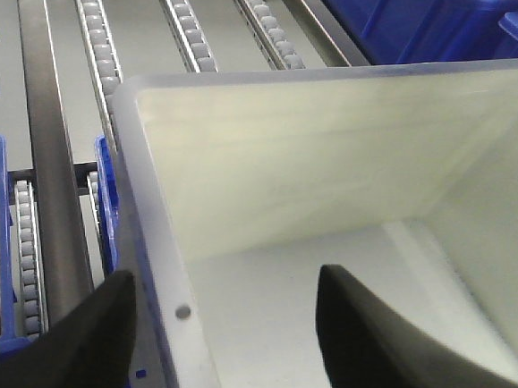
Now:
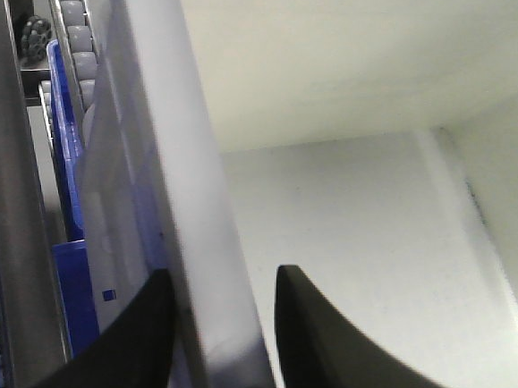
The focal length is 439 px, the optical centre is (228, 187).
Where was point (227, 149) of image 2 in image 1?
[251, 205]
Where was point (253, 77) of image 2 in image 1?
[265, 134]
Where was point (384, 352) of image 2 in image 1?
on the gripper
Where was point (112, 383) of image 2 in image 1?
on the gripper
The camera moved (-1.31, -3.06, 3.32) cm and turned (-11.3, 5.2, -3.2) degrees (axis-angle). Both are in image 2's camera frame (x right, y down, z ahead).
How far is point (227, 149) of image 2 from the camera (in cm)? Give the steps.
Same point in image 1: (251, 205)
Lens distortion: small
With the camera's turn undone = (251, 205) rotated by (11.3, -5.2, 3.2) degrees = (212, 118)
Shift in y = 118 − 149 = -31 px
Pixels from centre = 118 − 187 = -69 px
Depth = (focal length × move down − pixels from centre × move ahead) / shift = (439 × (-3.06) − (-69) × 3.32) / (-31) = (-1343.34 − (-229.08)) / (-31) = -1114.26 / (-31) = 35.9 cm
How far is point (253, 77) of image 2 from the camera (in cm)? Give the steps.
Same point in image 1: (265, 134)
Lens distortion: small
With the camera's turn undone = (265, 134) rotated by (11.3, -5.2, 3.2) degrees = (231, 44)
Shift in y = 44 − 77 = -33 px
Pixels from centre = 44 − 187 = -143 px
Depth = (focal length × move down − pixels from centre × move ahead) / shift = (439 × (-3.06) − (-143) × 3.32) / (-33) = (-1343.34 − (-474.76)) / (-33) = -868.58 / (-33) = 26.3 cm
